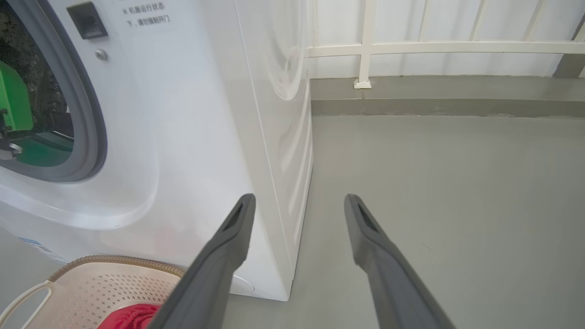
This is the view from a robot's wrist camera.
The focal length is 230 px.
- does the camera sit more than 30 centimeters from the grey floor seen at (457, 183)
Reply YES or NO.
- YES.
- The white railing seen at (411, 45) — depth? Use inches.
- It's roughly 36.0 inches from the lens.
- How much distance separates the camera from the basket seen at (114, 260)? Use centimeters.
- Somewhere near 39.5 centimeters.
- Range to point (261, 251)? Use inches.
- It's about 11.8 inches away.
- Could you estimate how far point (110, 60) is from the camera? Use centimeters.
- It's about 16.9 centimeters away.
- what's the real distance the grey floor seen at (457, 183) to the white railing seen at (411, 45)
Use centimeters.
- ~63.3 centimeters
